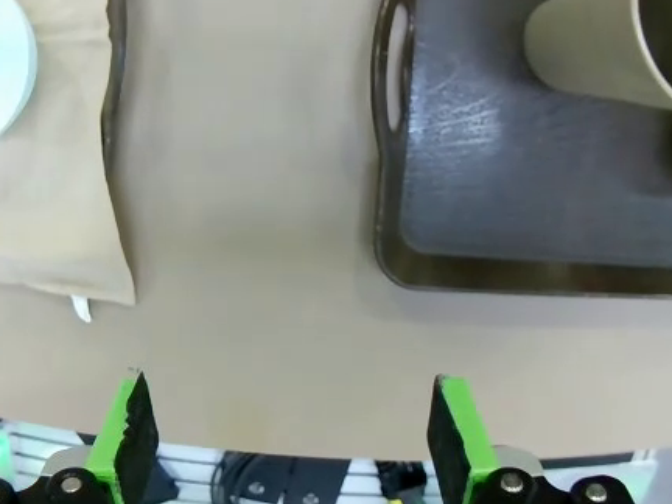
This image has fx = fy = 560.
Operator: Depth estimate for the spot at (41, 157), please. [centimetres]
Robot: About 34.6 cm.
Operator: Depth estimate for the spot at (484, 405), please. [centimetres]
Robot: About 43.3 cm.
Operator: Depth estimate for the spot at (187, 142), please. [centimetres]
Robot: About 36.4 cm.
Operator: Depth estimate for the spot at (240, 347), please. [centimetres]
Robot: About 40.5 cm.
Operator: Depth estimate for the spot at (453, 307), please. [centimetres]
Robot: About 40.8 cm.
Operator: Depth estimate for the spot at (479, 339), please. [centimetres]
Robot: About 41.7 cm.
